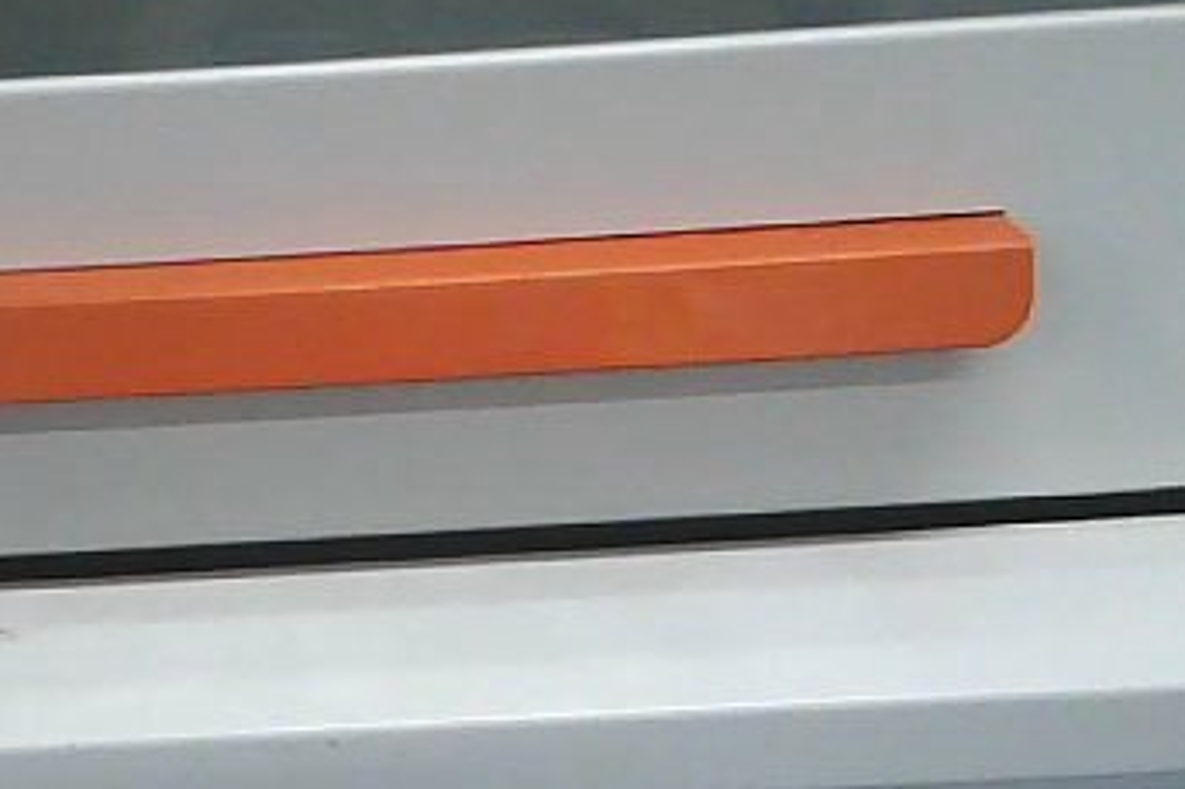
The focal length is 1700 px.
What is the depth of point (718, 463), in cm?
38.6
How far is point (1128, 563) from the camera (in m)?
0.378
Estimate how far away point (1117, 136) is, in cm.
35.4
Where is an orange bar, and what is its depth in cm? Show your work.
Position in the image: (194, 325)
Endpoints: (178, 261), (186, 396)
Size in pixels = sqrt((186 - 178)^2 + (396 - 261)^2) = 135 px
Physical size ≈ 3.0 cm
Distance from the camera = focal length * physical size / size in pixels = 1700 * 3.0 / 135 = 37.8 cm
